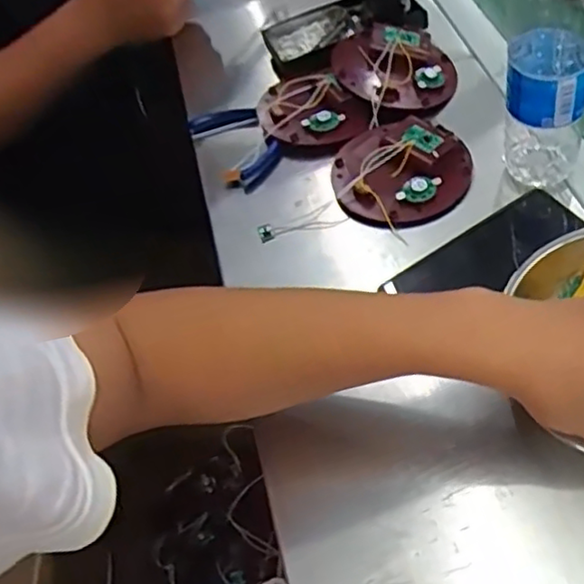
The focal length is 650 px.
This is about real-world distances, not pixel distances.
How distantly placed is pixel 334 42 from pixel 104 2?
0.892 feet

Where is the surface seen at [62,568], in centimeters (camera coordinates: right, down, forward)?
(-34.6, 44.4, 110.6)

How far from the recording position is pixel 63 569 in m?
1.105

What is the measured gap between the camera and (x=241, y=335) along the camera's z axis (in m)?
0.381

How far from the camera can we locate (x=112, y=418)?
406 millimetres

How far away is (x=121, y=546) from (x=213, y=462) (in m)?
0.192

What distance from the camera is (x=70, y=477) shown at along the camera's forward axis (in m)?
0.305

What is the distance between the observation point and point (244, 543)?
3.298 feet

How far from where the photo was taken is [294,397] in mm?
399

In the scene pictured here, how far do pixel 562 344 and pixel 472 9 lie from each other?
686 millimetres

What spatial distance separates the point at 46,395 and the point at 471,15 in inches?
30.34

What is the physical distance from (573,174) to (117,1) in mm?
551

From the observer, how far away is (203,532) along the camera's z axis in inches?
41.11

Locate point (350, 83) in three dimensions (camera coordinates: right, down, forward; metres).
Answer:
(0.063, -0.198, 0.641)

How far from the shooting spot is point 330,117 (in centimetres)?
62.9

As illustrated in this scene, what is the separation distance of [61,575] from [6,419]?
0.925 m

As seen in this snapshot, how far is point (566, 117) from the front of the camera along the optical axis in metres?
0.468

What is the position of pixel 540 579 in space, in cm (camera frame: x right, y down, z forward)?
(14.1, 16.5, 33.6)
